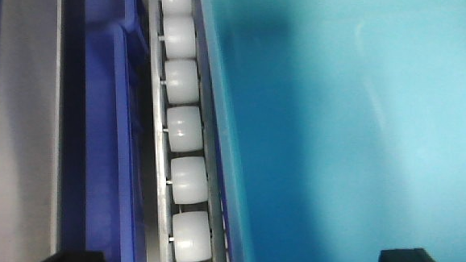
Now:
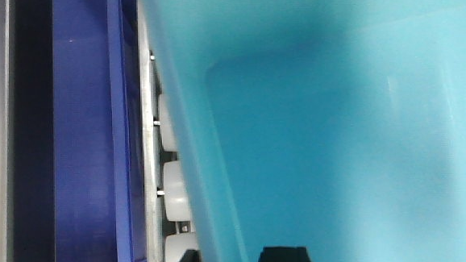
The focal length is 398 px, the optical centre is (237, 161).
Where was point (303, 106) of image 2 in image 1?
[288, 109]
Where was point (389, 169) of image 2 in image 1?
[354, 156]
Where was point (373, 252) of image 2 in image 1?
[343, 217]
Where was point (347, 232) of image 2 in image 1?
[322, 202]
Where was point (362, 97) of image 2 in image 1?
[332, 103]
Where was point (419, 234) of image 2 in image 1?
[377, 204]
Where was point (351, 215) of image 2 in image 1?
[326, 189]
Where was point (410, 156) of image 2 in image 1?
[369, 147]
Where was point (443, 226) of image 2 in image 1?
[395, 197]
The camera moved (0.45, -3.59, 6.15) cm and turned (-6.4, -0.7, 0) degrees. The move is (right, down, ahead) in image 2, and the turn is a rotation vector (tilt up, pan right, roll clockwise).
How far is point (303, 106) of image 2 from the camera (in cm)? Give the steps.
In image 1: (288, 109)
Lens distortion: small
Corrected for the turn = (288, 109) rotated by (6.4, 0.7, 0) degrees = (294, 63)
Parallax in y = 63 - 106 = -43 px
Pixels from centre = 63 - 161 = -98 px
Depth = (focal length * move down - pixels from centre * move ahead) / parallax = (398 * (-3.59) - (-98) * 6.15) / (-43) = (-1428.82 - (-602.7)) / (-43) = -826.12 / (-43) = 19.2 cm
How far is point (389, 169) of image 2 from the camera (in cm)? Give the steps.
In image 1: (354, 156)
Lens distortion: small
Corrected for the turn = (354, 156) rotated by (6.4, 0.7, 0) degrees = (360, 111)
Parallax in y = 111 - 169 = -58 px
Pixels from centre = 111 - 161 = -50 px
Depth = (focal length * move down - pixels from centre * move ahead) / parallax = (398 * (-3.59) - (-50) * 6.15) / (-58) = (-1428.82 - (-307.5)) / (-58) = -1121.32 / (-58) = 19.3 cm
